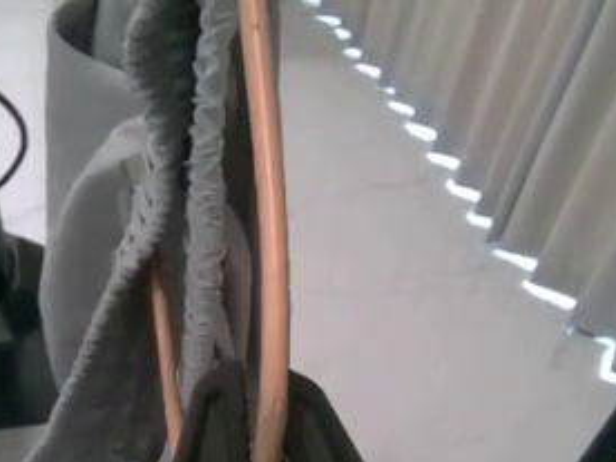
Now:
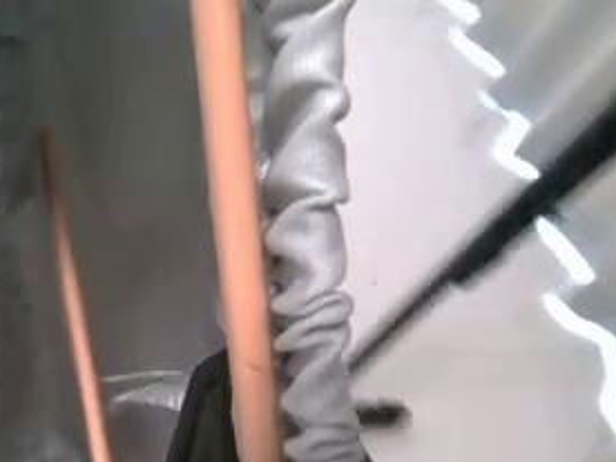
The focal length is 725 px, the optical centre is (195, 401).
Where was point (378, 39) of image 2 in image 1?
[456, 292]
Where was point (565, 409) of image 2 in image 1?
out of view
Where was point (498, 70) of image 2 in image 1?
[571, 302]
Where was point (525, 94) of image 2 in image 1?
[609, 318]
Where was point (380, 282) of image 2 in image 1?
out of view
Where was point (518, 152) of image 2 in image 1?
out of view
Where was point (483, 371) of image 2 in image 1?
out of view
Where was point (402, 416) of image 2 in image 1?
out of view
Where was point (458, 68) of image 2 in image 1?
[536, 305]
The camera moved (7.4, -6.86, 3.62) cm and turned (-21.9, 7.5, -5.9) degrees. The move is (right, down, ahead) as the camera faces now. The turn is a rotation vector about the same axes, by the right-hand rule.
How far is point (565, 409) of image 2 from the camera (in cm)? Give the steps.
Match in image 1: out of view, so can't triangulate
Depth by eye: about 136.9 cm
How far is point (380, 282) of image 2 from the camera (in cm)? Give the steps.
Match in image 1: out of view, so can't triangulate
Depth by eye: about 138.1 cm
